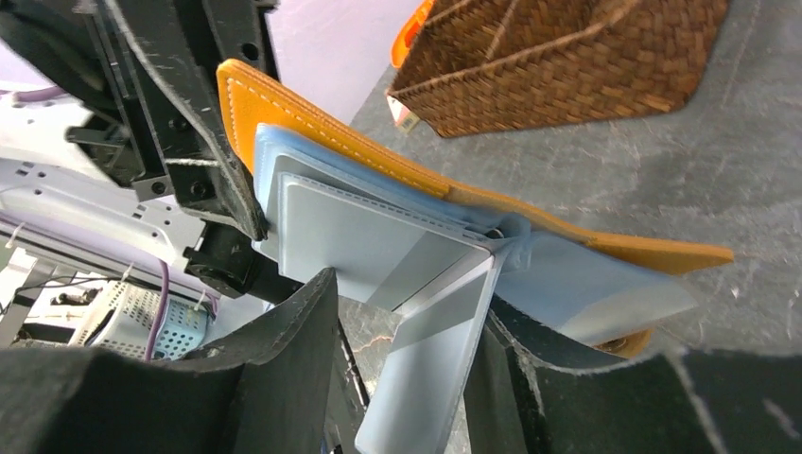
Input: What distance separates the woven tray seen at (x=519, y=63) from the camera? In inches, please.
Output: 10.8
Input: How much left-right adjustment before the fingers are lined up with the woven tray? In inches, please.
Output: 3.3 right
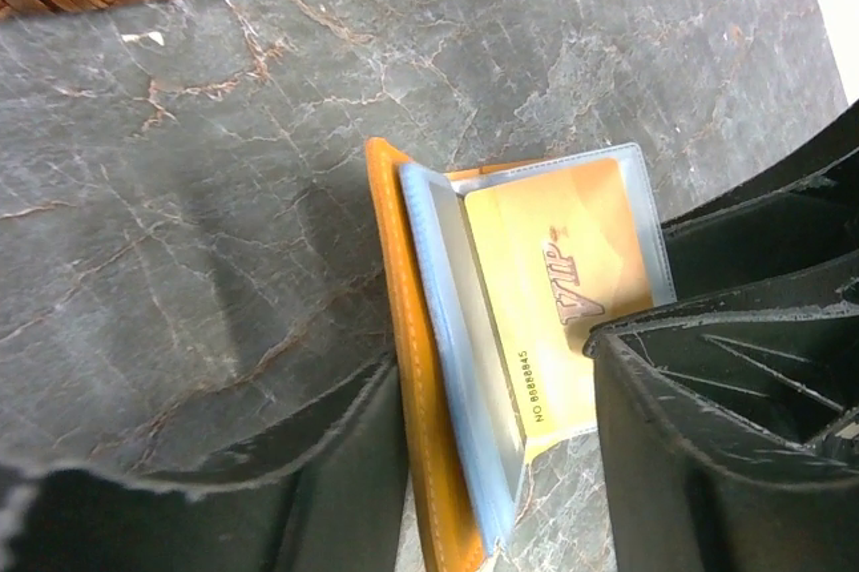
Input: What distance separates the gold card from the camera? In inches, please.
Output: 7.2
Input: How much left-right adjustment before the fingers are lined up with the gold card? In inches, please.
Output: 0.6 right
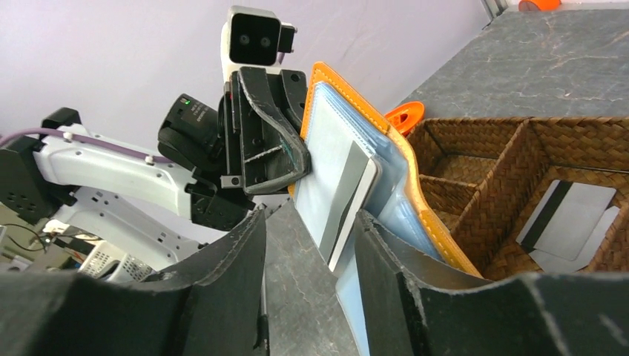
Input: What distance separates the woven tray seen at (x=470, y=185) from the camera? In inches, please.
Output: 12.9
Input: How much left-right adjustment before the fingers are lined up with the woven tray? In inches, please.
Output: 6.4 right
